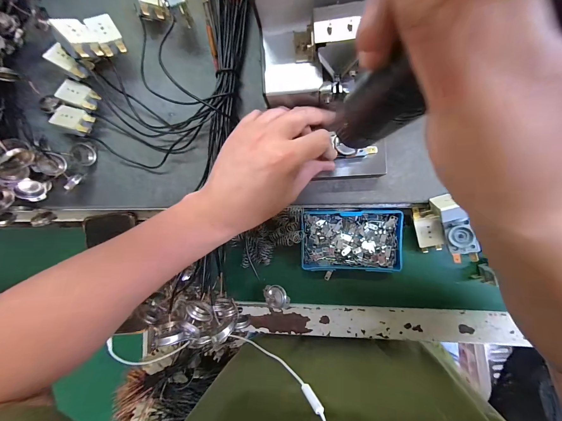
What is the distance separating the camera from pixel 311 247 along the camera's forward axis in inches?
12.38

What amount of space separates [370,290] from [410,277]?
53 millimetres

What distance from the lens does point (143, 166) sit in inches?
12.46

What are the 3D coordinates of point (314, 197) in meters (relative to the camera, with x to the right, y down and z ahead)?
(0.039, -0.016, 0.299)

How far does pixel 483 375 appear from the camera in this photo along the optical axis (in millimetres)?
495

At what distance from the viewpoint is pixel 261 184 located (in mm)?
206

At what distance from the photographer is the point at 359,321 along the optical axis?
31.7 cm

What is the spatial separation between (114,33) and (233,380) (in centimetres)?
42.8

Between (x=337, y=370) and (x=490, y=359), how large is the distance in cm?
41.1

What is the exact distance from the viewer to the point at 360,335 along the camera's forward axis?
31.8 cm

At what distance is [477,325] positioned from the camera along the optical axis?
299mm

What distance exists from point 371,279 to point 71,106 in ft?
1.439

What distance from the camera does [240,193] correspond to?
0.214 meters

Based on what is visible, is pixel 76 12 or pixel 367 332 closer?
pixel 367 332

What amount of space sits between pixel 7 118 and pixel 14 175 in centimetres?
10.4

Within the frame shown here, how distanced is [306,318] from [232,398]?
4.70 inches

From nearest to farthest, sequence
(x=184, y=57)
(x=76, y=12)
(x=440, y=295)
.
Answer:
(x=440, y=295), (x=184, y=57), (x=76, y=12)

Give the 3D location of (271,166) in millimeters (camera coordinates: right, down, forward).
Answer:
(-7, -35, 199)

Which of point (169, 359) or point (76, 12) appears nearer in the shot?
point (76, 12)

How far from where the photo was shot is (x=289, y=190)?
0.729 feet

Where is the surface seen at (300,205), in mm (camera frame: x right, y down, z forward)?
(23, -6, 302)

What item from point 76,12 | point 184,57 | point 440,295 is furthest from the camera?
point 76,12

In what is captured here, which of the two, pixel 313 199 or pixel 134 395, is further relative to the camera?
pixel 134 395
